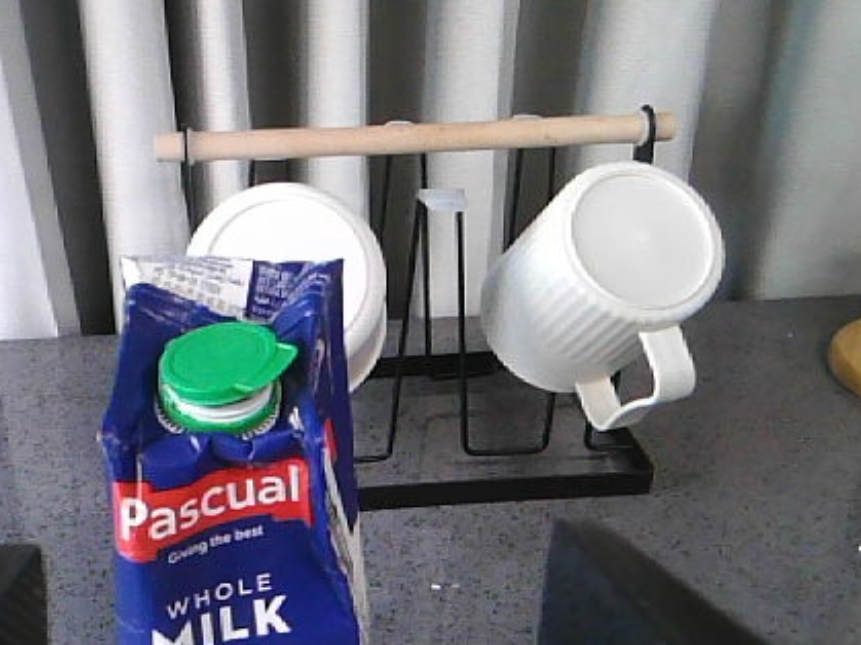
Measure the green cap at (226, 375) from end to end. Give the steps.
Actual size ~ 2.9 cm
Edge pixels: (158, 370), (273, 380)
Apparent size = sqrt((273 - 158)**2 + (380 - 370)**2) = 115 px
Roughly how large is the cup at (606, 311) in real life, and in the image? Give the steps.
Actual size ~ 11.3 cm
Edge pixels: (538, 386), (705, 205)
Apparent size = sqrt((705 - 538)**2 + (386 - 205)**2) = 246 px
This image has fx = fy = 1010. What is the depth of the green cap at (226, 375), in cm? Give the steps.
Distance from the camera = focal length * actual size / apparent size = 1010 * 2.9 / 115 = 25.5 cm
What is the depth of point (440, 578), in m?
0.458
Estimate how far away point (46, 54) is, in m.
0.594
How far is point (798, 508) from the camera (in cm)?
50.4
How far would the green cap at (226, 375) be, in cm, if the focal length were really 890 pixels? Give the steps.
Distance from the camera = focal length * actual size / apparent size = 890 * 2.9 / 115 = 22.4 cm
